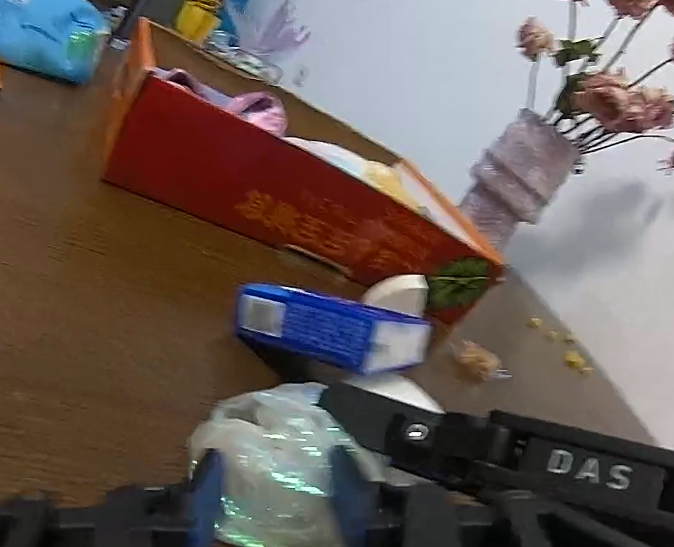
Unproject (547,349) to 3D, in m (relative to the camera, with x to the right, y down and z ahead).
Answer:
(0.276, 0.092, 0.666)

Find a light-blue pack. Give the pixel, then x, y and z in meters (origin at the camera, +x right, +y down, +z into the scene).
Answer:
(27,26), at (-0.239, -0.206, 0.351)

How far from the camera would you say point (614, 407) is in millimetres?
671

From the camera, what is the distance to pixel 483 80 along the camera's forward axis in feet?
4.215

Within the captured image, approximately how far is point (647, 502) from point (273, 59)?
7.883 ft

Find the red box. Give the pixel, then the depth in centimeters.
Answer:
[281, 193], 34.1 centimeters

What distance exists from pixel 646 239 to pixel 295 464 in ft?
2.957

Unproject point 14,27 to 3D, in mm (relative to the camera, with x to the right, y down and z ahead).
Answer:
(-247, -205, 345)

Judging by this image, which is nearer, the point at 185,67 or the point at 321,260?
the point at 321,260

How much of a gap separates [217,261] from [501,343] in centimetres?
33.9

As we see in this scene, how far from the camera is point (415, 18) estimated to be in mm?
1575

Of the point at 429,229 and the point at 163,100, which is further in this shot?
the point at 429,229

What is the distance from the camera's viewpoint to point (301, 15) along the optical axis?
2207 millimetres

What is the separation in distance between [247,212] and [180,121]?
0.253 ft

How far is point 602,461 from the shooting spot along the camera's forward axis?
0.111 meters

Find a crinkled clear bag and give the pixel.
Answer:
(281, 469)

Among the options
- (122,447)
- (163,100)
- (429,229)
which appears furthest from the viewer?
(429,229)

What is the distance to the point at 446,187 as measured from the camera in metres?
1.283

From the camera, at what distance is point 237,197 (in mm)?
333

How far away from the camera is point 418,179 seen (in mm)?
591
